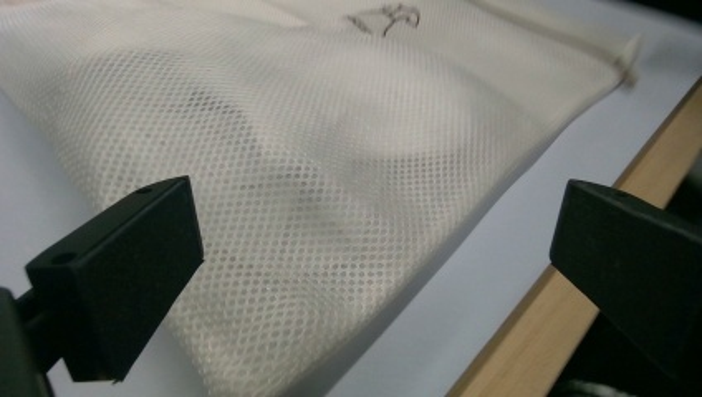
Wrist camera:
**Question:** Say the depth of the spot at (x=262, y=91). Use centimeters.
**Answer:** 22.6 cm.

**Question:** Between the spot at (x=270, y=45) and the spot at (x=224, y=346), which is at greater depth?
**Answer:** The spot at (x=270, y=45).

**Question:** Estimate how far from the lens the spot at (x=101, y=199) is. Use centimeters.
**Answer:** 16.5 cm.

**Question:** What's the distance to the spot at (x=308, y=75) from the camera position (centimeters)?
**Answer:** 25.1 cm.

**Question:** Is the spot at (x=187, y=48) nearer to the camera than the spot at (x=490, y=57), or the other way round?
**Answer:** The spot at (x=187, y=48).

